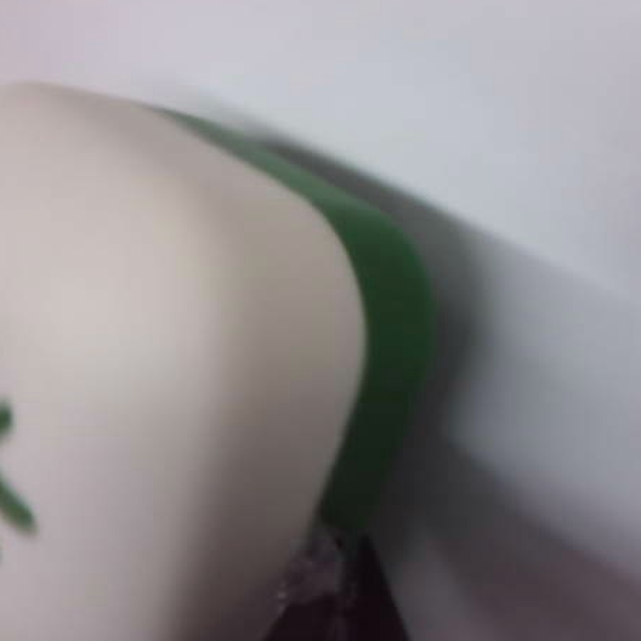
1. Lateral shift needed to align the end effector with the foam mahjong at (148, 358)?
2.3 cm left
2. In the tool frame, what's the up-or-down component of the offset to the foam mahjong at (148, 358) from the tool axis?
3.4 cm up
